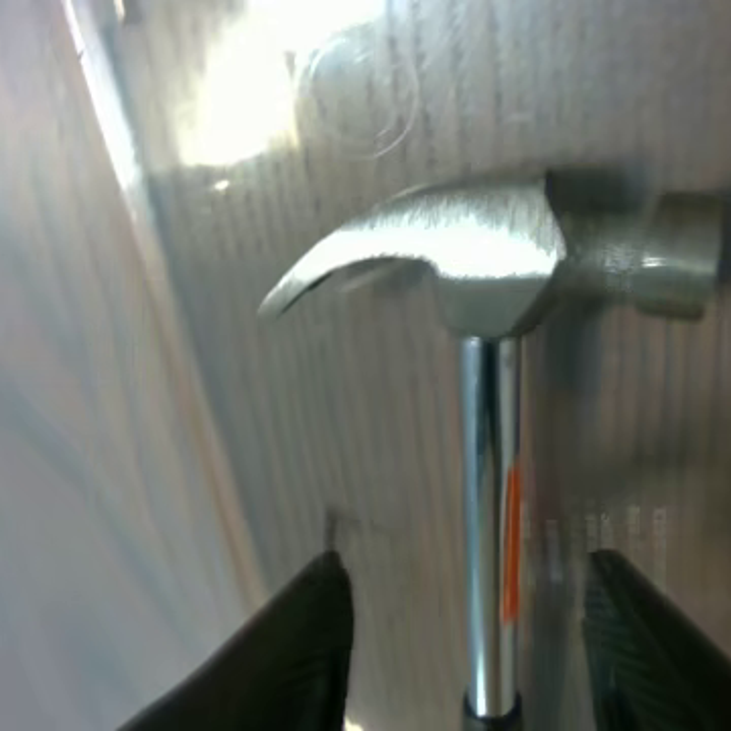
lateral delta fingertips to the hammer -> 7 mm to the right
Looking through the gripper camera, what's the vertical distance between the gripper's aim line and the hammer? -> 48 mm up
